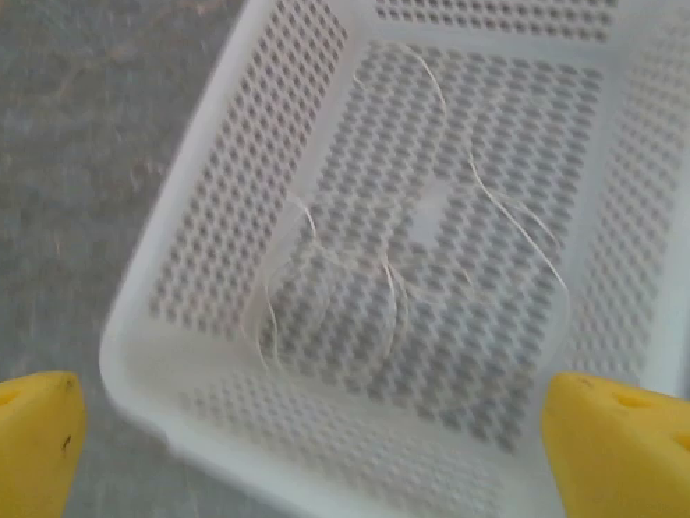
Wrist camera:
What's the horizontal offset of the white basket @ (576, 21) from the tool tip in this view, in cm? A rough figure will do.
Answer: 18 centimeters to the right.
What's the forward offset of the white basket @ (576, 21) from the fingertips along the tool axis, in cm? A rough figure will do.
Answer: 31 centimeters.
